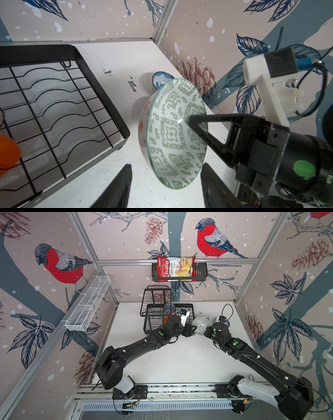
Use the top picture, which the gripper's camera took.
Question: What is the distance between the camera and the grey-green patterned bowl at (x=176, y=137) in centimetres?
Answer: 19.6

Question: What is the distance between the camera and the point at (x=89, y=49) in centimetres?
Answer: 42.2

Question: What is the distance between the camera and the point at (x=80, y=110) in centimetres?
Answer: 28.2

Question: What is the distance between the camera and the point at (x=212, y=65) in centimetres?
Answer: 56.7

